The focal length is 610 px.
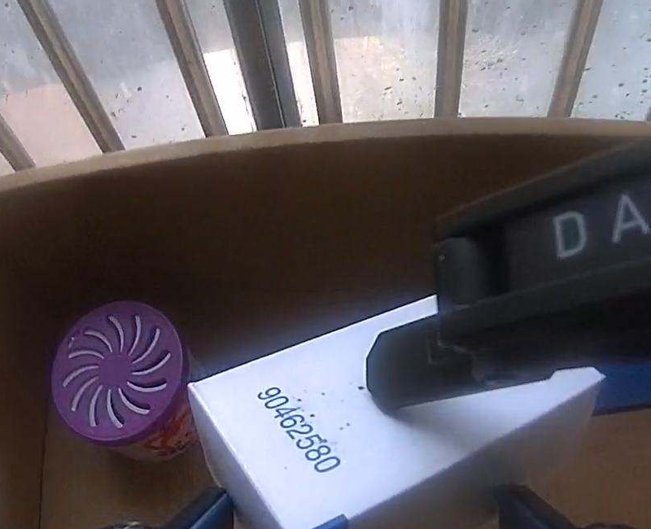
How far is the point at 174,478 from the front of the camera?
11.42 inches

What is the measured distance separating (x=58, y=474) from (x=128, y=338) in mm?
96

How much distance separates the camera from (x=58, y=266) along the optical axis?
285mm

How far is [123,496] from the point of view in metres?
0.287

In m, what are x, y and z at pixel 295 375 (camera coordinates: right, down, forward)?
(-0.006, 0.024, 0.128)

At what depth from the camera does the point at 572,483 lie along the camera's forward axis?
237 millimetres

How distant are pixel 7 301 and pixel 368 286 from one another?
0.184 meters

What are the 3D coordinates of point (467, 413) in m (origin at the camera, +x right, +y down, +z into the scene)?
(0.029, 0.030, 0.119)

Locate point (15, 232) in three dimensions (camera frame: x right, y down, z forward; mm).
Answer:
(-148, -20, 262)

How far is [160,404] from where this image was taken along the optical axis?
10.06 inches

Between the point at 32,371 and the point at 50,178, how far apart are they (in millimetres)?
118

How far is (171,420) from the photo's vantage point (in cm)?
26.1

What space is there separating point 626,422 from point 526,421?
16.7 cm

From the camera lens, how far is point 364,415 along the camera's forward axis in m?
0.119

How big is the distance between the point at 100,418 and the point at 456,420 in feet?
0.635

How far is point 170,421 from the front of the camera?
0.856 ft

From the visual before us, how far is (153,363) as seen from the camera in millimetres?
266
